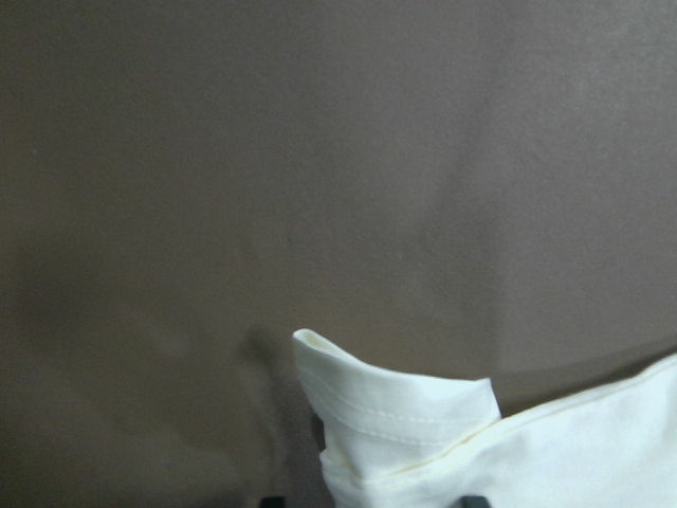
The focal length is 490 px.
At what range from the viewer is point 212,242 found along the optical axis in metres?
0.149

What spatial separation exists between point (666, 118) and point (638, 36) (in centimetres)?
2.7

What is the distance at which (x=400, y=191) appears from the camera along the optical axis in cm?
15.1

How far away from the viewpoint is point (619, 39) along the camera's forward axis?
0.149 meters

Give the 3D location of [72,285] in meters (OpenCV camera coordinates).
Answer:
(-0.080, 0.008, 0.147)

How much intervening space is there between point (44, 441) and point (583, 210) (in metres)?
0.183

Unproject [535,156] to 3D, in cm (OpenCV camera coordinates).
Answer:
(6.1, -3.1, 15.2)

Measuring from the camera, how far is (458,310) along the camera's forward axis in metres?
0.156

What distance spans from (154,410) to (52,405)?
1.23 inches

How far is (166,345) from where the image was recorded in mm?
151

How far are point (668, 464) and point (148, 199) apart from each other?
18.2 centimetres

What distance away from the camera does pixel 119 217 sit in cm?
14.6

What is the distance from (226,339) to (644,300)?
0.135 metres

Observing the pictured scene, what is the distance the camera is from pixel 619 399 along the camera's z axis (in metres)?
0.153

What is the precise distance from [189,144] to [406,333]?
8.8 centimetres

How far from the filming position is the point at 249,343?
15.3 cm

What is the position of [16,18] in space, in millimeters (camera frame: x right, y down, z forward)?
(-91, -67, 137)

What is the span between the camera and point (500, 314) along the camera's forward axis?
6.19 inches
